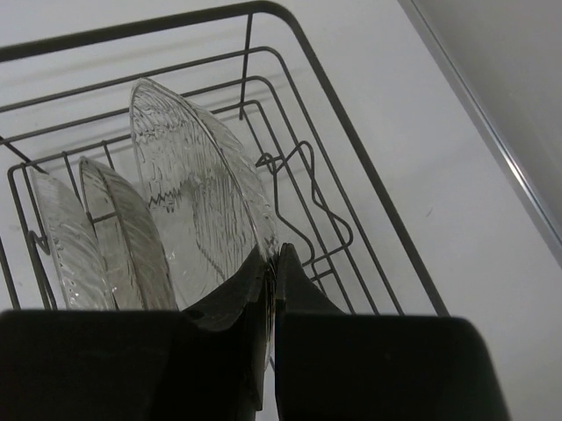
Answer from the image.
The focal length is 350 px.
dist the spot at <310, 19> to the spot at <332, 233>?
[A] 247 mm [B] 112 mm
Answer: [A] 247 mm
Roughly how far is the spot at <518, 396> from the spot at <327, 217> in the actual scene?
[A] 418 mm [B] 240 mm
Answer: [B] 240 mm
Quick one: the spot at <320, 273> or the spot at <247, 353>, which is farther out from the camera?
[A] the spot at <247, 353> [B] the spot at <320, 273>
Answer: [B] the spot at <320, 273>
